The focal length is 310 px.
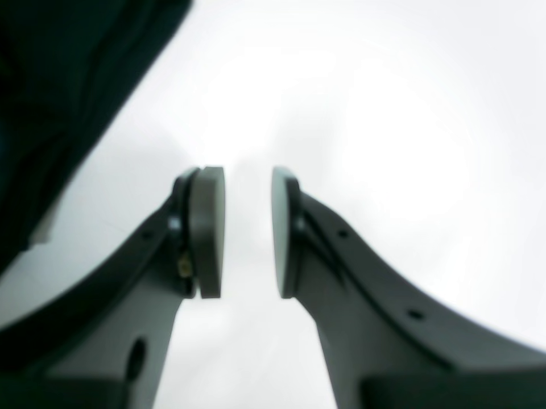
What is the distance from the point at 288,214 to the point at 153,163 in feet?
0.40

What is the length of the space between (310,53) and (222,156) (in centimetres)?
9.5

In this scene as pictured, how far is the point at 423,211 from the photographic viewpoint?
7.81 inches

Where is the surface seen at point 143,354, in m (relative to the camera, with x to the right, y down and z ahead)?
(-0.031, 0.036, 0.071)

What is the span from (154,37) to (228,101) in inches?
2.64

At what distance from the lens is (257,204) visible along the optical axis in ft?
0.61

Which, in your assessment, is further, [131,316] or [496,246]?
[496,246]

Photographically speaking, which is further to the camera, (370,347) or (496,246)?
(496,246)

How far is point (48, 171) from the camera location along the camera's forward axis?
6.68 inches

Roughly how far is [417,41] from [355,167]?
10.8cm

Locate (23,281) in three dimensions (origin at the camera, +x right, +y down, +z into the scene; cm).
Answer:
(-13.8, 4.3, 15.9)

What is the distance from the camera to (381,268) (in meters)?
0.07

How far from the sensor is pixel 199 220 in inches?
3.38

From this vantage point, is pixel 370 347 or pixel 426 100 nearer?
pixel 370 347

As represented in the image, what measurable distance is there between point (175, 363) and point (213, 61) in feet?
0.61

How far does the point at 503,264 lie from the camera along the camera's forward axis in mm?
197

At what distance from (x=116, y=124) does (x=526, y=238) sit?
262mm

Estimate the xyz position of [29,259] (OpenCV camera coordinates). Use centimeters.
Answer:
(-13.7, 3.1, 16.2)

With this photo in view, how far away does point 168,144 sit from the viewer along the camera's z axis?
7.37 inches

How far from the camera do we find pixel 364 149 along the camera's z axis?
0.666 ft

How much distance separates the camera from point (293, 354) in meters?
0.17
